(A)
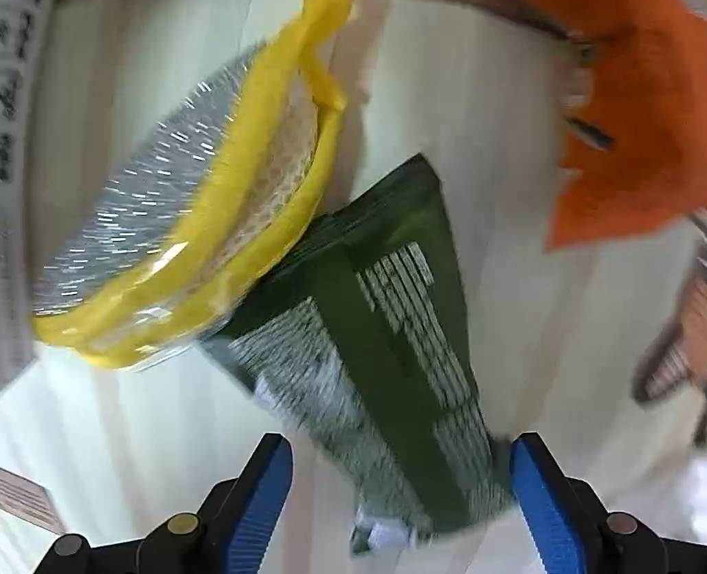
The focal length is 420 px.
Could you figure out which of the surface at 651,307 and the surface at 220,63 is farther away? The surface at 651,307
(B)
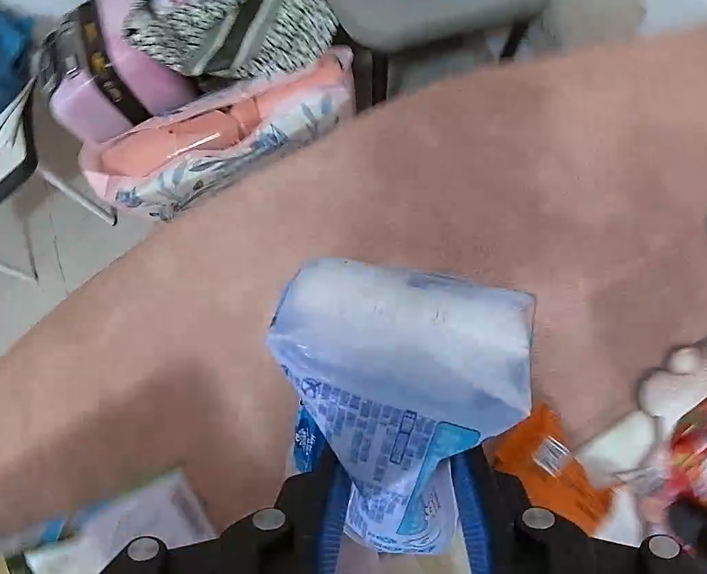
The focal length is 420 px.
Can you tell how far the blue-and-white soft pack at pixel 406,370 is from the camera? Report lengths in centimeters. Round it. 9 centimetres
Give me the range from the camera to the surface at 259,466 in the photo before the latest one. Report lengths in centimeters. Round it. 10 centimetres
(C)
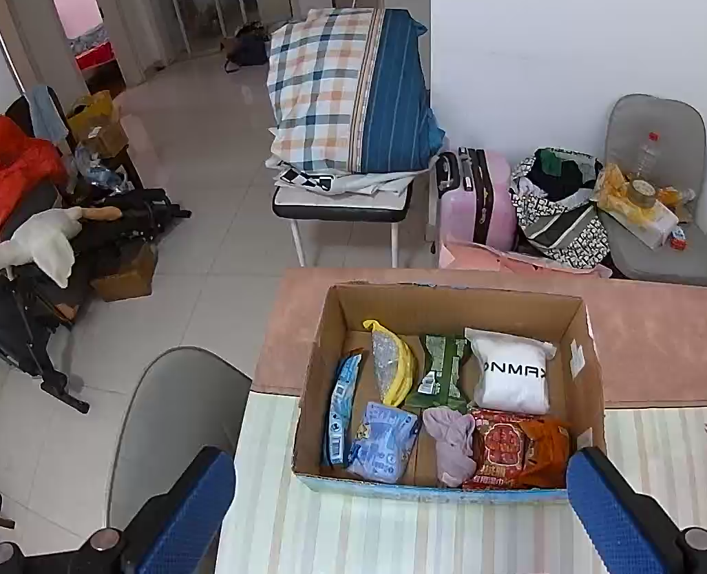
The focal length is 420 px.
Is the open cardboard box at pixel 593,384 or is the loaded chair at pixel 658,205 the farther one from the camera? The loaded chair
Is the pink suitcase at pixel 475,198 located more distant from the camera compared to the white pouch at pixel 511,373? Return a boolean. True
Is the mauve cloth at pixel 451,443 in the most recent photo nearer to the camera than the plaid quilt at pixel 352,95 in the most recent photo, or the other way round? The mauve cloth
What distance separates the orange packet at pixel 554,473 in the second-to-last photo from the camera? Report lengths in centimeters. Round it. 20 centimetres
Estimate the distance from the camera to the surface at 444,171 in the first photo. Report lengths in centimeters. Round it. 12 centimetres
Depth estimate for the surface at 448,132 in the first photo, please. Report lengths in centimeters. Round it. 12 centimetres
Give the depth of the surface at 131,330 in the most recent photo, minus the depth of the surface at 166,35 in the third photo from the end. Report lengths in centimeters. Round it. 161 centimetres
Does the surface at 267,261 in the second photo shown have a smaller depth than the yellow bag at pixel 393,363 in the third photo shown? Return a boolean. True
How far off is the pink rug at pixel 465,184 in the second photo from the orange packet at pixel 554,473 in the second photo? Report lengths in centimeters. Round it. 18 centimetres
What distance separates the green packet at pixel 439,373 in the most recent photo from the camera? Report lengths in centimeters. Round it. 54 centimetres
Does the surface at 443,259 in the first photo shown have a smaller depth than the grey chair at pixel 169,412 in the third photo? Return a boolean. True
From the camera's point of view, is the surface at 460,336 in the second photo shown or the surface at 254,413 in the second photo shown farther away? The surface at 254,413 in the second photo shown
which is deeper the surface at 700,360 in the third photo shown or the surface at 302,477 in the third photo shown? The surface at 700,360 in the third photo shown
